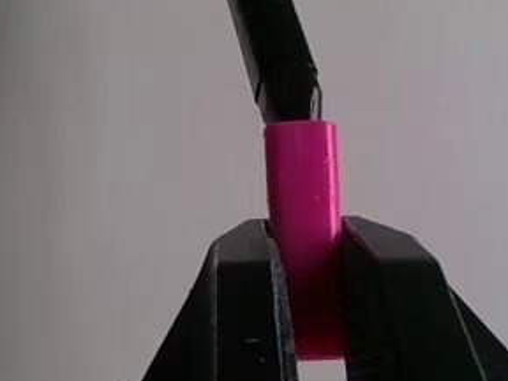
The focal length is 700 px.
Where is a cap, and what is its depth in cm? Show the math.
Position in the image: (302, 210)
Edge pixels: (300, 120), (313, 358)
Size in pixels = sqrt((313 - 300)^2 + (358 - 120)^2) = 238 px
True size ≈ 3.2 cm
Depth = focal length * true size / size in pixels = 700 * 3.2 / 238 = 9.4 cm
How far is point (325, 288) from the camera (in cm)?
9.1
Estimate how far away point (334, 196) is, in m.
0.092
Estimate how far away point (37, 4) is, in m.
0.205
